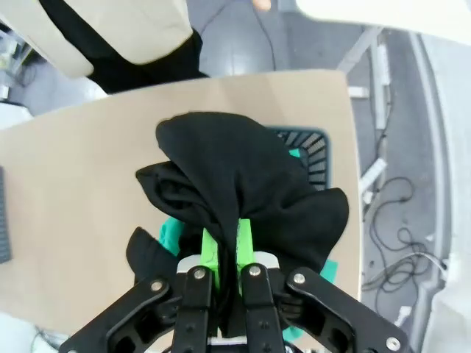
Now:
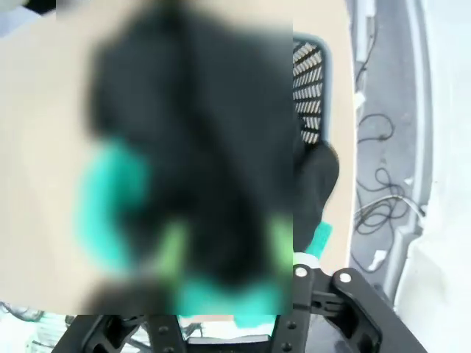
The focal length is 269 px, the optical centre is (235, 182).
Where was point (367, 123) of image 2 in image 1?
[389, 187]
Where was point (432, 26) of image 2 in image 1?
[443, 84]
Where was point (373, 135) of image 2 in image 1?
[395, 198]
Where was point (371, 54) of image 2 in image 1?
[389, 120]
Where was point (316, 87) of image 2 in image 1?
[321, 163]
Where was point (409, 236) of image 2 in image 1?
[432, 290]
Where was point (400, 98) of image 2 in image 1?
[418, 159]
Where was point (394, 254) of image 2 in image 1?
[418, 309]
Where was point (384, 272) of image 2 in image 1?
[410, 327]
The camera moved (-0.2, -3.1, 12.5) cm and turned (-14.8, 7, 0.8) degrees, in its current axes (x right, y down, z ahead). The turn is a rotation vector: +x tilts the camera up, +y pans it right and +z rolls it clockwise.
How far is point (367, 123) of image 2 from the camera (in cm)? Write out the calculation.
Match in image 1: (389, 187)
Lens distortion: too large to triangulate
Depth by eye ≈ 125.5 cm
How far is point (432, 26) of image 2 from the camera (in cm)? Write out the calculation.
Match in image 1: (443, 84)
Lens distortion: too large to triangulate
Depth by eye ≈ 99.2 cm
